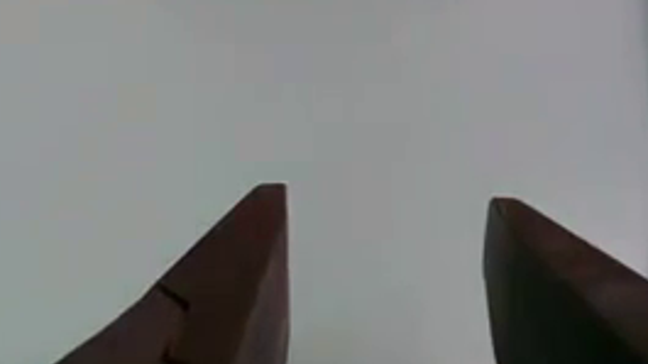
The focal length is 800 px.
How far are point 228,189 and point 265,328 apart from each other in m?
0.214

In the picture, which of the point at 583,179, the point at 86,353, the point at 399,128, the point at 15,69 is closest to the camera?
the point at 86,353

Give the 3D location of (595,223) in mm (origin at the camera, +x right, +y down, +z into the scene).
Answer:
(156, 23, 462)

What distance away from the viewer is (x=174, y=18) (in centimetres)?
27.5

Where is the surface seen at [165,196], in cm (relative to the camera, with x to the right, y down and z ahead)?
(-5.5, 0.5, 27.4)

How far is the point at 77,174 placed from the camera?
25.3 cm

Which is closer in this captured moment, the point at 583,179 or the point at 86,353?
the point at 86,353

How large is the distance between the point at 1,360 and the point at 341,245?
140mm

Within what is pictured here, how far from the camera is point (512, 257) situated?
0.304ft

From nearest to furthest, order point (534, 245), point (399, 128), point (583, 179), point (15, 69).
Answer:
1. point (534, 245)
2. point (15, 69)
3. point (399, 128)
4. point (583, 179)

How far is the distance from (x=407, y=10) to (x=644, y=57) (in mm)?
224

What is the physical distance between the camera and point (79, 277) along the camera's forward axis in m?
0.255

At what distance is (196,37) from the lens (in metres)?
0.281

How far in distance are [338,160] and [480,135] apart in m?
0.095

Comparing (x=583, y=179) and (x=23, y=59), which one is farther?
(x=583, y=179)

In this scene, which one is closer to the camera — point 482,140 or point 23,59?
point 23,59

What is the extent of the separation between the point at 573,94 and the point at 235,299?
405mm

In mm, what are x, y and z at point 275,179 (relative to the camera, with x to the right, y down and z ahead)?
(-19, -2, 306)

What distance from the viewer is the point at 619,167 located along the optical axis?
481mm

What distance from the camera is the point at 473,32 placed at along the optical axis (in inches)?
15.24

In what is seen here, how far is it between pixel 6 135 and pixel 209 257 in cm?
17.6

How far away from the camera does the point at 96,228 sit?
258 millimetres

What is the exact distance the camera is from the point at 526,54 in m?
0.417
